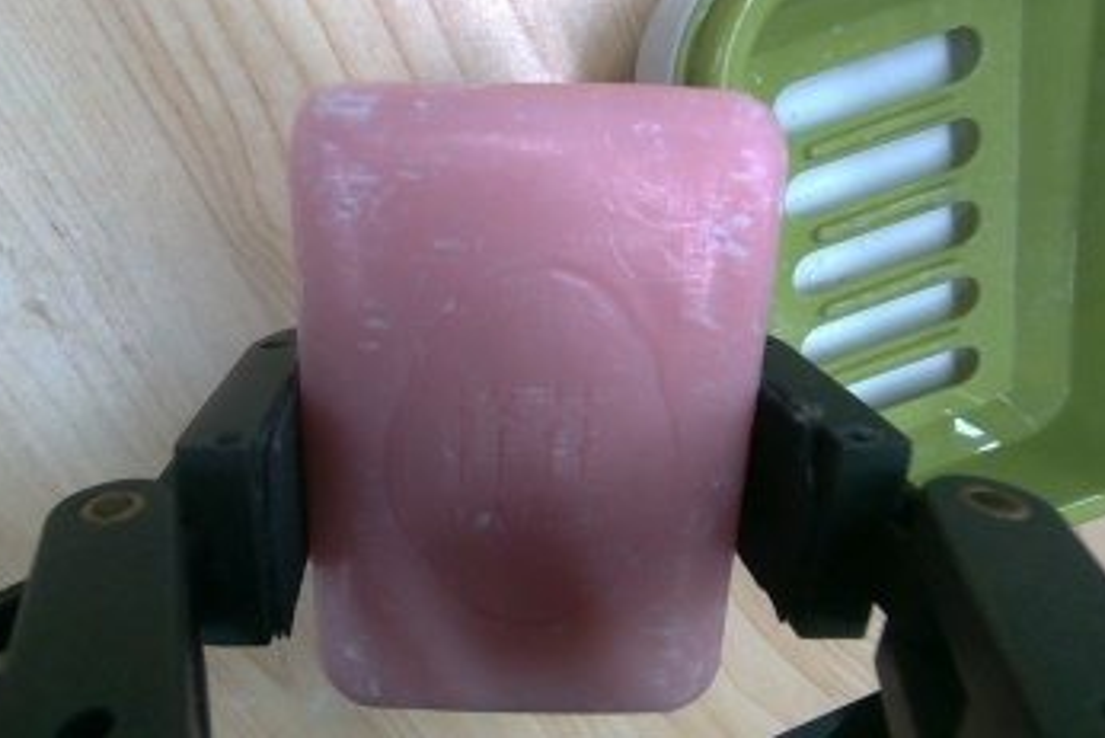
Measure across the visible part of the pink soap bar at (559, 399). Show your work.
Actual span ≈ 5.0 cm
Edge pixels: (301, 396), (755, 402)
Span in the image = √((755 − 301)² + (402 − 396)²) = 454 px
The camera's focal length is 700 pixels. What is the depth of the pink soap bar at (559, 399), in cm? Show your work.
Depth = focal length × actual span / span in the image = 700 × 5.0 / 454 = 7.7 cm
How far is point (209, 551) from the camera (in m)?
0.070
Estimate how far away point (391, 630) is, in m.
0.083
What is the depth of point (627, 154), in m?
0.066
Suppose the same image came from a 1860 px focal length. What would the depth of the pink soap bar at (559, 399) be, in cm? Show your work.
Depth = focal length × actual span / span in the image = 1860 × 5.0 / 454 = 20.5 cm
